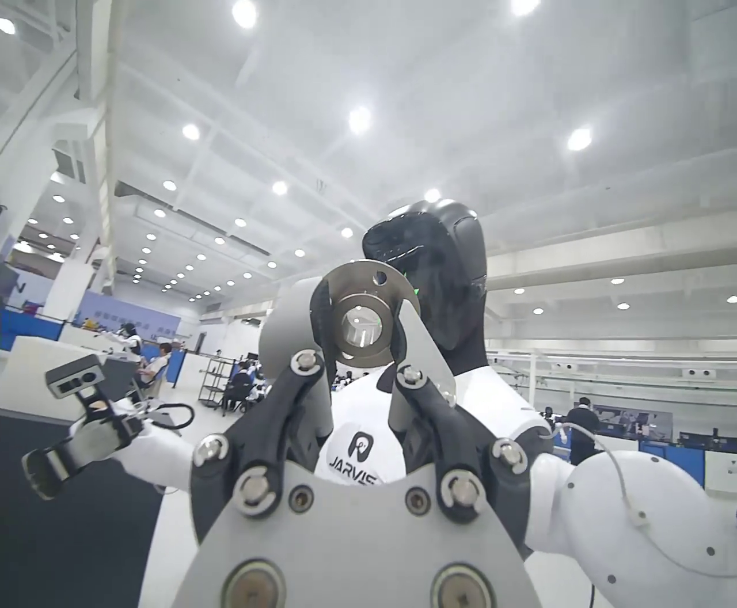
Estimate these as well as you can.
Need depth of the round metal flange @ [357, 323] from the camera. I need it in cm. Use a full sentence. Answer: The camera is separated from the round metal flange @ [357, 323] by 13.7 cm.
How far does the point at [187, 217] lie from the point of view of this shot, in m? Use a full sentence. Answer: The camera sees the point at [187, 217] at a depth of 6.893 m.
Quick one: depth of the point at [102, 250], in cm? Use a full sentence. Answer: The camera is separated from the point at [102, 250] by 659.2 cm.
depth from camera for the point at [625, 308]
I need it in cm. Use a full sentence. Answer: From the viewpoint of this photo, the point at [625, 308] is 590.3 cm away.
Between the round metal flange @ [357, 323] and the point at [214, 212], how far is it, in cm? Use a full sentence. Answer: Measured in 3D, the distance from the point at [214, 212] to the round metal flange @ [357, 323] is 774.2 cm.
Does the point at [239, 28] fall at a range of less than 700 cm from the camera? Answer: Yes.
